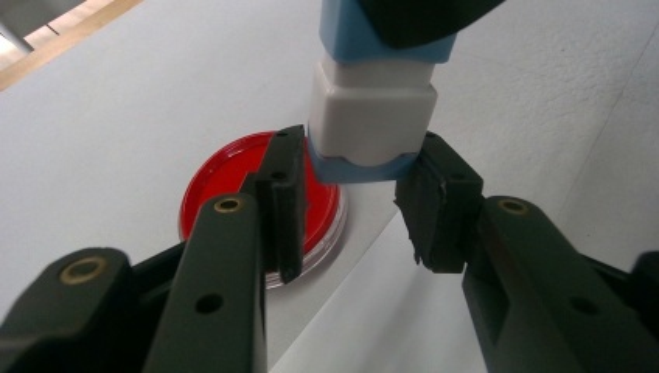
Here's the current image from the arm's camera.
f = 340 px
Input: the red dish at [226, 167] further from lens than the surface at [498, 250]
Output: yes
